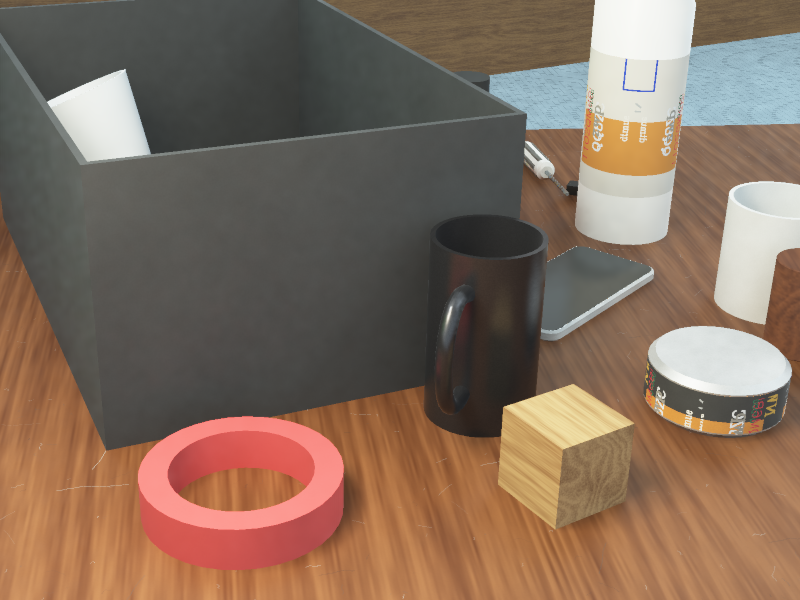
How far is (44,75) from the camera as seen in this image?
0.974 m

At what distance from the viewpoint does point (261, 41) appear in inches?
40.85

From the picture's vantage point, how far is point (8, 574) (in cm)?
59.9

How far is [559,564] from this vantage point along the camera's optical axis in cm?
61.7

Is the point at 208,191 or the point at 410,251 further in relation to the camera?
the point at 410,251

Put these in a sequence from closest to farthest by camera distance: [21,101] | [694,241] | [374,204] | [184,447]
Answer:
[184,447] → [374,204] → [21,101] → [694,241]

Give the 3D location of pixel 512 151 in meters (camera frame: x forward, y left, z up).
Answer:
(0.734, -0.067, 0.088)

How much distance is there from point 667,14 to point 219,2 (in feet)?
1.177

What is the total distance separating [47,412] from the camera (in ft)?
2.416

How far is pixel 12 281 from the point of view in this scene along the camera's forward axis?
2.957 ft

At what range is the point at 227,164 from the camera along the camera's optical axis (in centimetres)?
66.1

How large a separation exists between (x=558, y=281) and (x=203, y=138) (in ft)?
1.119

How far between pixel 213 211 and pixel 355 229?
86mm

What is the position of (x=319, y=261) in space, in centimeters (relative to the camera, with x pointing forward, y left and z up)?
(70.9, 4.6, 2.2)

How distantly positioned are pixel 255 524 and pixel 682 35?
0.532 metres

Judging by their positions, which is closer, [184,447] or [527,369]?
[184,447]

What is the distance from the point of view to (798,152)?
3.989 ft
